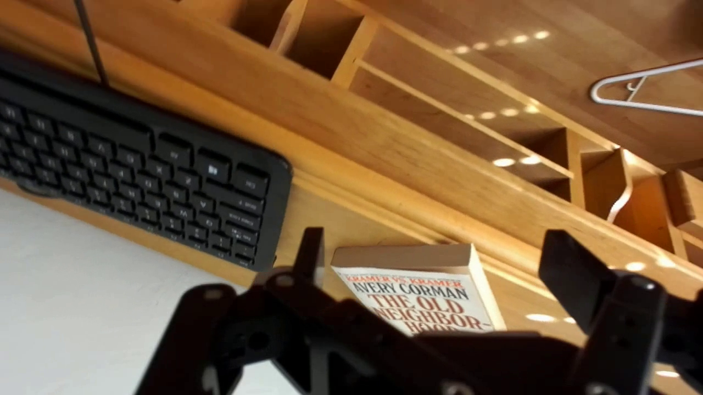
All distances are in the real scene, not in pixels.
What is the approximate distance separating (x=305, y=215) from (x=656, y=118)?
61.3 centimetres

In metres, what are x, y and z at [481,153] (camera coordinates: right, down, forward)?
(0.139, -0.049, 0.441)

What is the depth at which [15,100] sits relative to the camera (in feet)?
0.82

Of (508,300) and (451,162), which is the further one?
(508,300)

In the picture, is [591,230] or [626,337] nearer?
[626,337]

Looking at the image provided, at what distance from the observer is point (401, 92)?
40.6cm

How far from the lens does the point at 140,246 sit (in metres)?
0.45

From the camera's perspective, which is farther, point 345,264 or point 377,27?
point 377,27

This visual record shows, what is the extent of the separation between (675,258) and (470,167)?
0.19 metres

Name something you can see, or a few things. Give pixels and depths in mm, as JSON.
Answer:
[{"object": "honey-brown cabinet", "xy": [384, 148], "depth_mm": 290}, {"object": "black keyboard", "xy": [143, 169], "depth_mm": 269}, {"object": "white book", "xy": [423, 299], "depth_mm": 307}]

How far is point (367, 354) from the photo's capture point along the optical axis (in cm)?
8.1

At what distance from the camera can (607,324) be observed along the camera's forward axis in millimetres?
90

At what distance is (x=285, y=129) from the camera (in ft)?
0.94

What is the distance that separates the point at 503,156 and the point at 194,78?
0.32 metres

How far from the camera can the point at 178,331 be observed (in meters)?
0.09

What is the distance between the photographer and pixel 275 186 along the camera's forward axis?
246mm

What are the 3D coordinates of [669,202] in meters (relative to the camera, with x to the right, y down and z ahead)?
(0.376, 0.004, 0.482)

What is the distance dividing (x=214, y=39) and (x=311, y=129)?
85 millimetres
